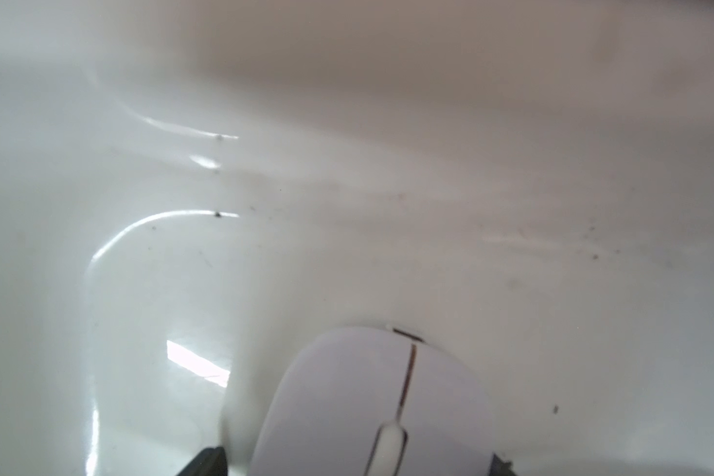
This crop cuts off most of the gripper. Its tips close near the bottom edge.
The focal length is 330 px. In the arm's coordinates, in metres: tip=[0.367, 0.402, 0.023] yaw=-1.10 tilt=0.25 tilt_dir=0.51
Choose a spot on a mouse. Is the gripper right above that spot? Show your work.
Mouse: pixel (346, 385)
Going straight down, the gripper lands at: (351, 464)
Offset right in the image: about -0.002 m
Offset up in the image: about 0.028 m
Image right, in the arm's axes = (cos(yaw), sin(yaw)) = (cos(-1.10), sin(-1.10)) = (0.454, -0.891)
Image up, in the arm's axes = (-sin(yaw), cos(yaw)) = (0.891, 0.454)
Move = offset right * image right + offset up * image up = -0.002 * (0.454, -0.891) + 0.028 * (0.891, 0.454) = (0.024, 0.014) m
Target = tip + move = (0.367, 0.402) + (0.024, 0.014) = (0.391, 0.416) m
Length of the move = sqrt(0.024^2 + 0.014^2) = 0.028 m
Lined up (within 0.02 m)? 0.028 >= 0.02, so no
